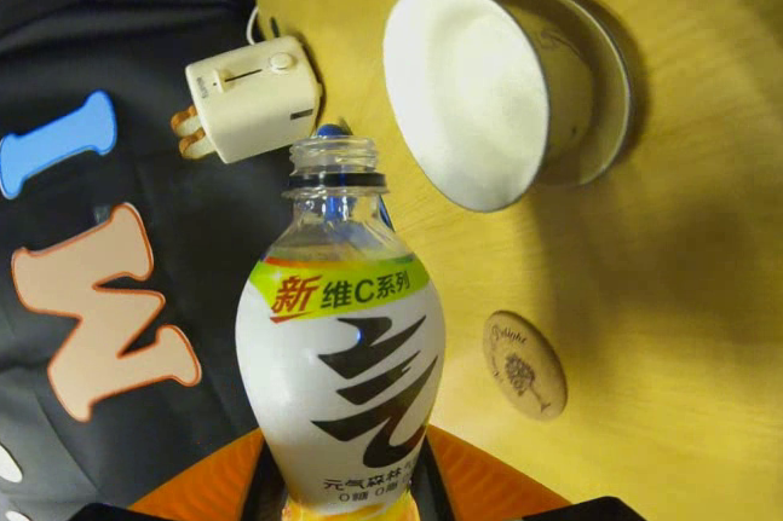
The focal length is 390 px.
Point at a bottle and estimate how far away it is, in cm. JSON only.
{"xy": [339, 319], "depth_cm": 8.0}
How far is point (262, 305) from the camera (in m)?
0.09
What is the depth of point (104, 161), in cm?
60.4
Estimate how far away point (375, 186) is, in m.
0.09
